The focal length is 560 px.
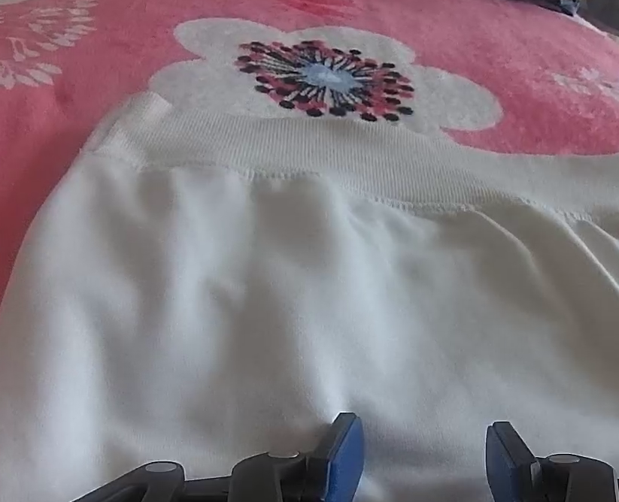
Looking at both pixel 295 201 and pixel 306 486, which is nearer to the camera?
pixel 306 486

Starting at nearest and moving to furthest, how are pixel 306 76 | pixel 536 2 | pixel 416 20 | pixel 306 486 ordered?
pixel 306 486 < pixel 306 76 < pixel 416 20 < pixel 536 2

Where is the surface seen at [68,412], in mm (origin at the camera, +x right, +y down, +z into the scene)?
(-65, 40, 135)

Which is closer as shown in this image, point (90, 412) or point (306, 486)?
point (306, 486)

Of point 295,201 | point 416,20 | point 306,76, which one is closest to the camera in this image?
point 295,201

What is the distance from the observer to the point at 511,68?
1.477 feet

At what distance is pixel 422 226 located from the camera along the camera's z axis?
24.3 cm

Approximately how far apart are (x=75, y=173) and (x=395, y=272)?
0.134 meters

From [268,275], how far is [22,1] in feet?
1.377

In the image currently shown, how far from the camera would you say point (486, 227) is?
0.800 feet

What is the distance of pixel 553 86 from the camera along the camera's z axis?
432mm

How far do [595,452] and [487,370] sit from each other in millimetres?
47

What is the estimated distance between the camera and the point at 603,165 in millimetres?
298

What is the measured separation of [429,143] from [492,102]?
0.399 ft

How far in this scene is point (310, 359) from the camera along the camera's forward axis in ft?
0.547

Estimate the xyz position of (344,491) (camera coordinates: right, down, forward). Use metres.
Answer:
(0.006, 0.047, 0.104)

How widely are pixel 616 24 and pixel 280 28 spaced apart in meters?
1.405

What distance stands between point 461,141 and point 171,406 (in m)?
0.249

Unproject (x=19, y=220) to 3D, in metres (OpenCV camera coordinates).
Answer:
(-0.123, -0.015, 0.214)

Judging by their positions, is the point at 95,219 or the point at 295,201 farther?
the point at 295,201

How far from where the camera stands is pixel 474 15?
0.571 m

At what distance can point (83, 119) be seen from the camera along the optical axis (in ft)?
0.922

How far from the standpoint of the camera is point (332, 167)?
254 millimetres
